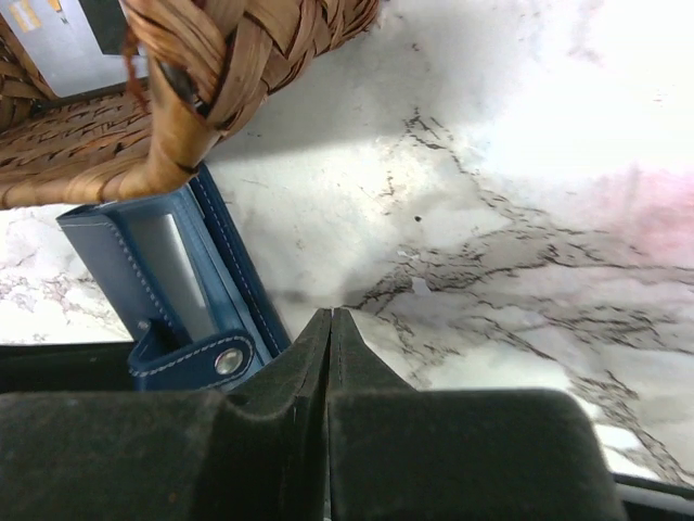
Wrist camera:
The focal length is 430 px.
Pixel 110,258 or pixel 373,20: which one is farther away from the camera?
Pixel 110,258
Which one is less deep in the scene, pixel 560,282 or pixel 382,295?
Pixel 560,282
Need to know how much deeper pixel 151,369 is than pixel 614,93. (Unit: cm)
3.9cm
Can you measure pixel 373,20 to pixel 560,282 in cm?
8.8cm
